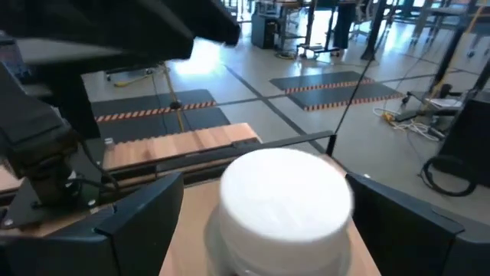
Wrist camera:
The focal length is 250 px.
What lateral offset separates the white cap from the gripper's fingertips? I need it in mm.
right: 6mm
